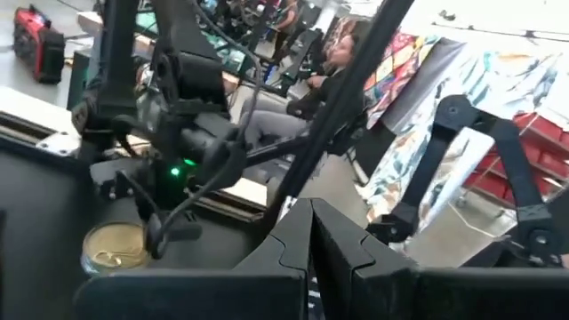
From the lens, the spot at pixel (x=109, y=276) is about 1.3in away.
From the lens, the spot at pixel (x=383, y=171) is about 120.8in away.
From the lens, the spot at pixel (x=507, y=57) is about 83.3in away.
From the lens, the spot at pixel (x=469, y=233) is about 136.9in away.
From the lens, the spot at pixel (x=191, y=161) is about 12.8in away.
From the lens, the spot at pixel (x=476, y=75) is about 92.2in away.
